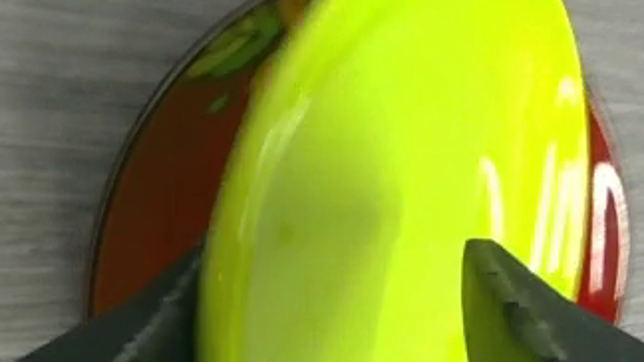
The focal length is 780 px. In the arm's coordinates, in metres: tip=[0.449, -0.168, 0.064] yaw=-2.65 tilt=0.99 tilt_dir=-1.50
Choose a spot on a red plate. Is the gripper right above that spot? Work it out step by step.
Red plate: pixel (161, 191)
Where the gripper would land: (352, 253)
Offset right in the picture ≈ -0.031 m
Offset up in the picture ≈ 0.012 m
Picture right, in the arm's axes = (cos(yaw), sin(yaw)) = (cos(-2.65), sin(-2.65)) = (-0.882, -0.472)
Picture up, in the arm's axes = (-sin(yaw), cos(yaw)) = (0.472, -0.882)
Move = offset right * picture right + offset up * picture up = -0.031 * (-0.882, -0.472) + 0.012 * (0.472, -0.882) = (0.033, 0.004) m
Target = tip + move = (0.449, -0.168) + (0.033, 0.004) = (0.482, -0.164) m
Length of the move = sqrt(0.033^2 + 0.004^2) = 0.033 m
Lined up (within 0.02 m)? 0.033 >= 0.02, so no
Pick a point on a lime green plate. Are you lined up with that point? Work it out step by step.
Lime green plate: pixel (414, 128)
Where the gripper would land: (352, 253)
Offset right in the picture ≈ 0.013 m
Offset up in the picture ≈ 0.024 m
Picture right, in the arm's axes = (cos(yaw), sin(yaw)) = (cos(-2.65), sin(-2.65)) = (-0.882, -0.472)
Picture up, in the arm's axes = (-sin(yaw), cos(yaw)) = (0.472, -0.882)
Move = offset right * picture right + offset up * picture up = 0.013 * (-0.882, -0.472) + 0.024 * (0.472, -0.882) = (0.000, -0.027) m
Target = tip + move = (0.449, -0.168) + (0.000, -0.027) = (0.449, -0.195) m
Length of the move = sqrt(0.000^2 + (-0.027)^2) = 0.027 m
Lined up (within 0.02 m)? 0.027 >= 0.02, so no
